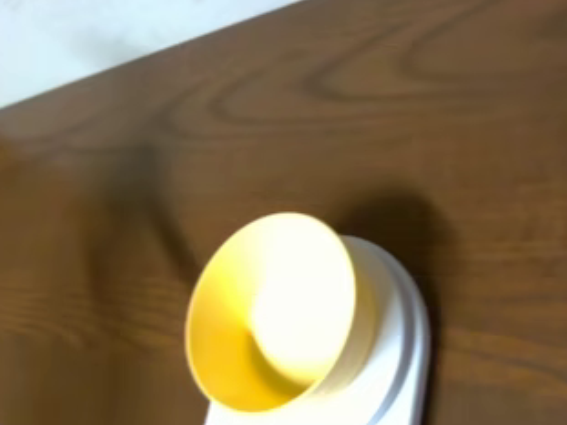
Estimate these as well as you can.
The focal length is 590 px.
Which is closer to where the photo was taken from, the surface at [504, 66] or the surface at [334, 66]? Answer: the surface at [504, 66]
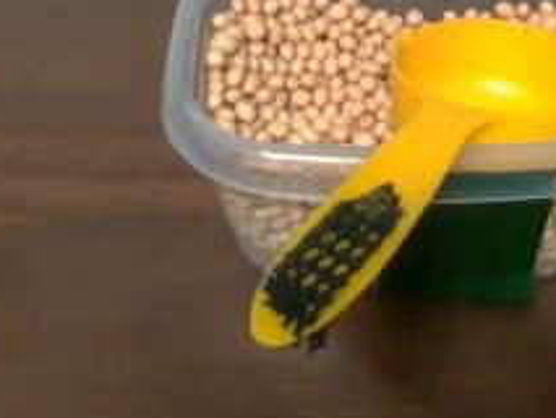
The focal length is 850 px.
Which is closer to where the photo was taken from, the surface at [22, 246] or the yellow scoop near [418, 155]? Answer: the yellow scoop near [418, 155]
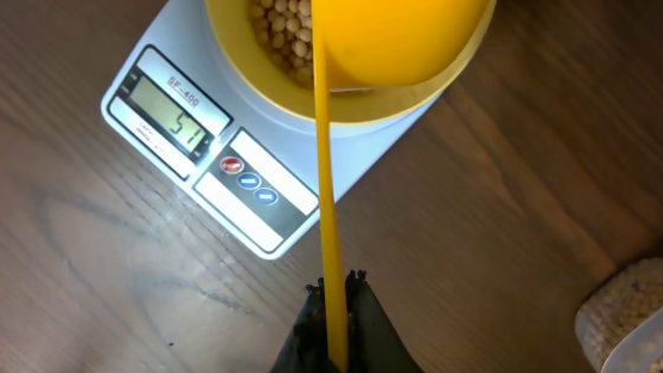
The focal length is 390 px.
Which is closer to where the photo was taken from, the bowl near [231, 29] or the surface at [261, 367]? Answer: the bowl near [231, 29]
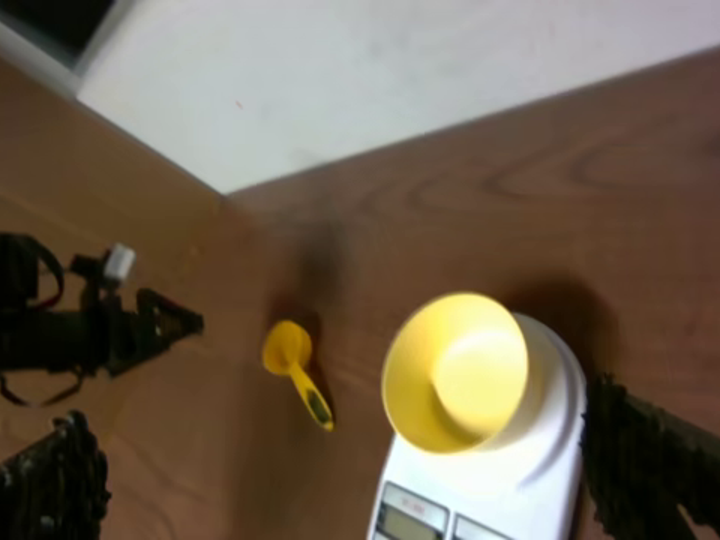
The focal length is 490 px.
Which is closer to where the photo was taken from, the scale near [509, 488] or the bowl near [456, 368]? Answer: the scale
